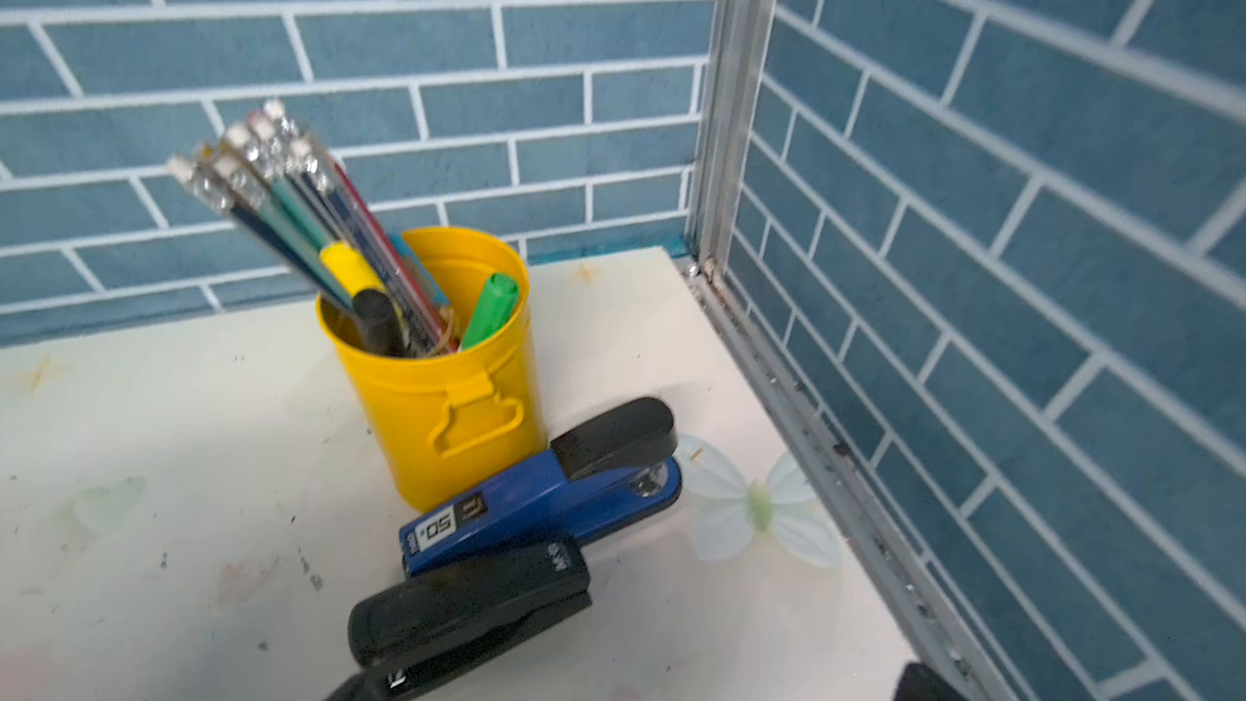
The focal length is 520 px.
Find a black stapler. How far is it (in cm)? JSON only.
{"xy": [469, 605], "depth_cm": 21.6}
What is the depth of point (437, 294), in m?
0.241
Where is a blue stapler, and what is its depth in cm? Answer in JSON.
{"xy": [542, 500], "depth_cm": 25.1}
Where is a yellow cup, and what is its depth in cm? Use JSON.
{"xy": [453, 403], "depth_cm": 21.8}
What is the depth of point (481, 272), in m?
0.269
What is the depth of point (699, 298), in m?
0.452
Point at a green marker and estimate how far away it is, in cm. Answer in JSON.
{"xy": [489, 305], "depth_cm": 21.6}
